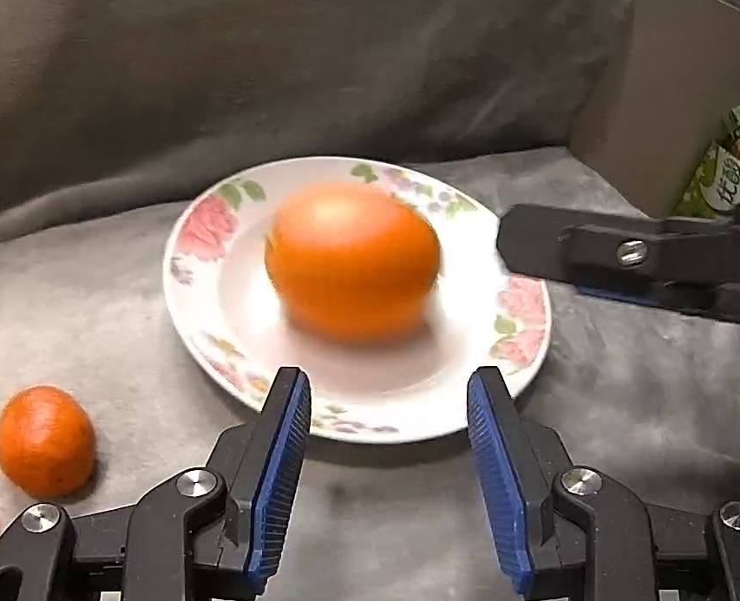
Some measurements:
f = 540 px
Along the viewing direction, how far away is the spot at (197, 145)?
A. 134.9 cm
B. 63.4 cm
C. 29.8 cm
C
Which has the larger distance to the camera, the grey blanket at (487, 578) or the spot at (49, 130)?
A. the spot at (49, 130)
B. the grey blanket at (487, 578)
A
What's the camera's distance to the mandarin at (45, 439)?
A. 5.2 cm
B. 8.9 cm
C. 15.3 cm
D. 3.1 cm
C
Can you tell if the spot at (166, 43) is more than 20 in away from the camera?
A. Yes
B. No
B
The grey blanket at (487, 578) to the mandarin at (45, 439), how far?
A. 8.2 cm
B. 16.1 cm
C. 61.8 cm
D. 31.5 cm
B
